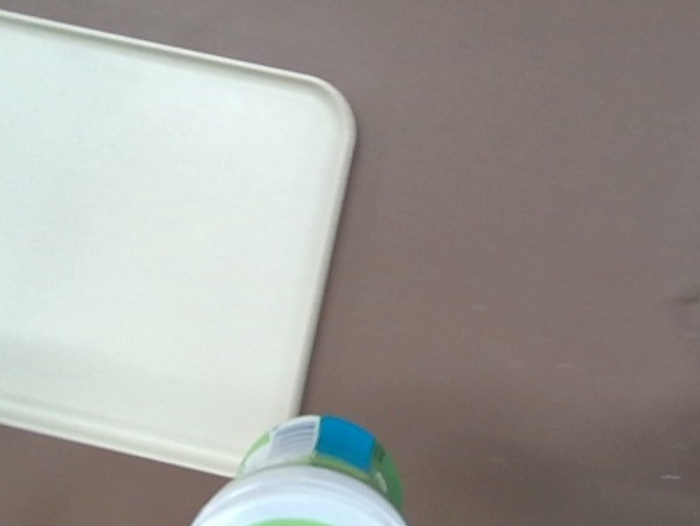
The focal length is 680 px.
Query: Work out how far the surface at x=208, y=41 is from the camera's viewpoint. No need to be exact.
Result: 0.44 m
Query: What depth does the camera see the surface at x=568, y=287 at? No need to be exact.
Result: 0.44 m
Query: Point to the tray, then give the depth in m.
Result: x=41, y=199, 0.45 m
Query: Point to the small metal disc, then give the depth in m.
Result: Not in frame
